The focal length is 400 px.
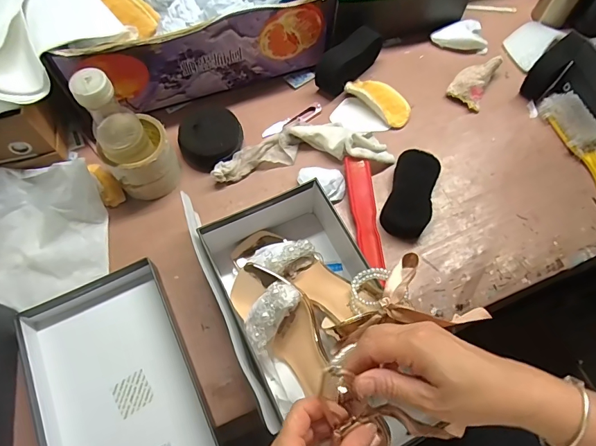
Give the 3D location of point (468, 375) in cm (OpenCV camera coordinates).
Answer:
(12.2, 10.9, 28.5)

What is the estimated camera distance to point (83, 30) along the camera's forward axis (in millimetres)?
520

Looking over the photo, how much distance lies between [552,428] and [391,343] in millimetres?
120

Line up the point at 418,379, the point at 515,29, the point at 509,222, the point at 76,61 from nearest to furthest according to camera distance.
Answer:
the point at 418,379, the point at 76,61, the point at 509,222, the point at 515,29

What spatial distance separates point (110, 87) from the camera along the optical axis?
17.00 inches

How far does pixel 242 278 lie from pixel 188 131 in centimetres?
23.7

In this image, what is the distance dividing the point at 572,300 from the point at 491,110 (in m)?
0.695

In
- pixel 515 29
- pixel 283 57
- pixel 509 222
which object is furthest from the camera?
pixel 515 29

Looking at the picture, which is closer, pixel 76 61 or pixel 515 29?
pixel 76 61

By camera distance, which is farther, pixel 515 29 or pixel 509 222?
pixel 515 29

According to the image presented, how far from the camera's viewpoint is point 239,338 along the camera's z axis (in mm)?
414

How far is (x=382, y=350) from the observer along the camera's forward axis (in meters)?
0.310

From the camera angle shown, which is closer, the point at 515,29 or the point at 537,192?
the point at 537,192

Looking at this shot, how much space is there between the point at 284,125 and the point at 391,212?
0.701 ft

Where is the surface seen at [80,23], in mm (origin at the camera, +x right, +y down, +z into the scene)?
(-285, -261, 522)

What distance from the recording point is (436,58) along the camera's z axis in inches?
26.84

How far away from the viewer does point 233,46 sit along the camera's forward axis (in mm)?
573

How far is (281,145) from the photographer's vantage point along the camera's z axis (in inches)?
23.66

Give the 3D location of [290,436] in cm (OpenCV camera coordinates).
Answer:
(-0.6, 16.4, 30.7)

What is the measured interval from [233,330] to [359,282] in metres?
0.143

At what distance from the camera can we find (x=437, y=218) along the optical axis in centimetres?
56.5

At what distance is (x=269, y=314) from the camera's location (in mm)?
421

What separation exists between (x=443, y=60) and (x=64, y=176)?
2.009 feet
